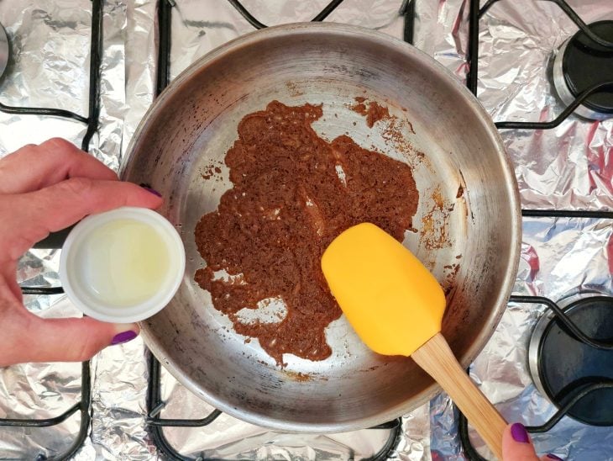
Along the camera's viewing axis, the small white bowl is 319 mm out.
The photo places the stainless steel pan at a depth of 390 mm.
In this image, the depth of the yellow silicone spatula is roughly 338 mm.
The yellow silicone spatula at column 402, row 315 and the small white bowl at column 86, row 264 are 169 mm apart.
The distance of the spot at pixel column 304, row 212 from the stainless steel pan at column 440, row 239 is about 88 mm.
The camera is separated from the spot at pixel column 140, row 49 by 382 mm.
